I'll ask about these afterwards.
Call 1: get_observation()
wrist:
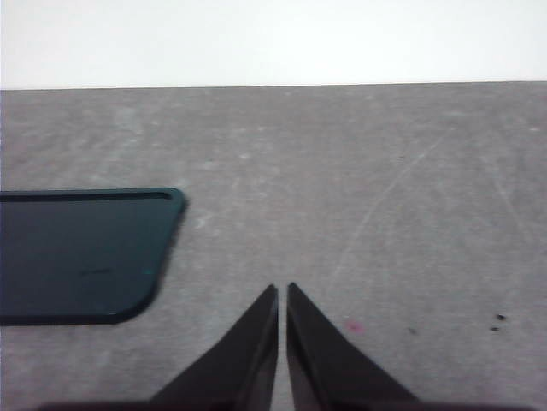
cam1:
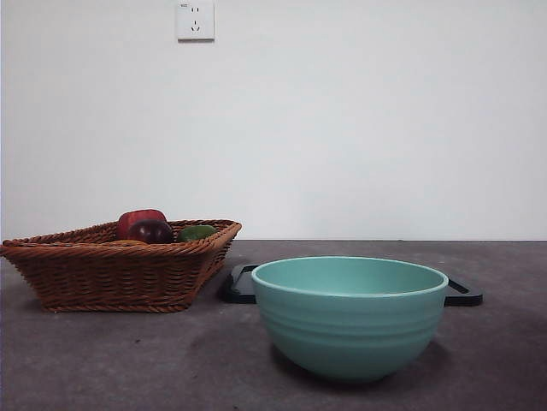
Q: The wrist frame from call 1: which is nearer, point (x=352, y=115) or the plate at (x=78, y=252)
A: The plate at (x=78, y=252)
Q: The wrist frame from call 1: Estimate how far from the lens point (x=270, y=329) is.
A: Around 9.8 cm
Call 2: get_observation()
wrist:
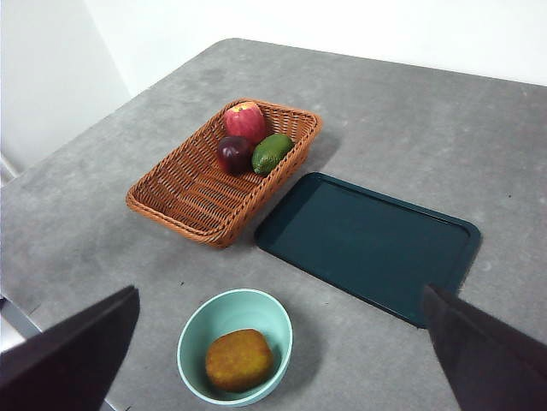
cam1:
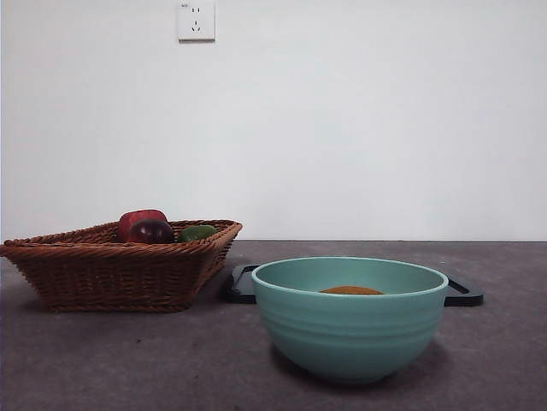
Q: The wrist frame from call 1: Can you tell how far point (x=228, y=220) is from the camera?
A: Around 35.5 cm
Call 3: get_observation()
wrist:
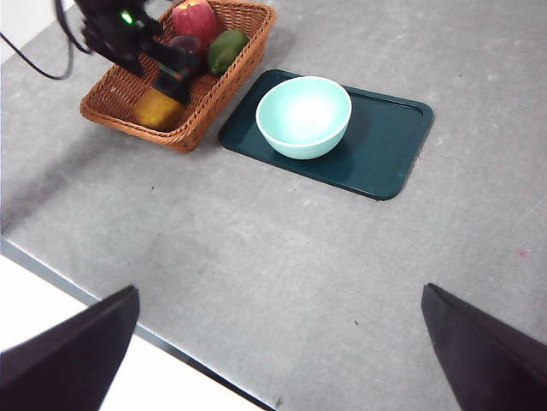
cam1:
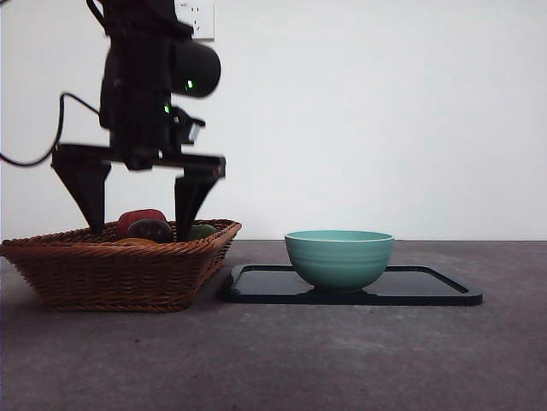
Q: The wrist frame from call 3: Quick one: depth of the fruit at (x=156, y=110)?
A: Around 54.1 cm
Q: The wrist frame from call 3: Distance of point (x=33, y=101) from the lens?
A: Around 67.3 cm
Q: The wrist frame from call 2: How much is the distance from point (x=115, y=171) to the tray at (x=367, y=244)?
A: Around 48.7 cm
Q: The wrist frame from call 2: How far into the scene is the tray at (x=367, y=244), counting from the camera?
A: Around 50.8 cm
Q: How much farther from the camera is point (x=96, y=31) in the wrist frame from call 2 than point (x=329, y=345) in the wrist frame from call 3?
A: 92.3 cm
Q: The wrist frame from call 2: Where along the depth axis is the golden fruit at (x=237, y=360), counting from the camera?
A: Around 39.2 cm
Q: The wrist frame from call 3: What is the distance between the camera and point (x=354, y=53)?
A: Around 61.0 cm
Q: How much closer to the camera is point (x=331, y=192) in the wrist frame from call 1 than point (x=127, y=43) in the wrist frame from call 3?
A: 7.5 cm
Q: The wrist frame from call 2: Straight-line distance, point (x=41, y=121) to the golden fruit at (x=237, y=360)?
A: Around 122.8 cm
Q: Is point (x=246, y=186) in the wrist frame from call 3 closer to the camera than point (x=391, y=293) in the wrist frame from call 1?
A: No
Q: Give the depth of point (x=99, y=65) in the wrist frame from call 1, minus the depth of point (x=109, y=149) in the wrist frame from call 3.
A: 10.1 cm
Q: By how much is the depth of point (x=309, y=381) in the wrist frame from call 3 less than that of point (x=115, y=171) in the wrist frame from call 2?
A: 34.7 cm
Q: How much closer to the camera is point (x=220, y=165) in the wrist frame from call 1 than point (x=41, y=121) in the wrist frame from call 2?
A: 82.7 cm
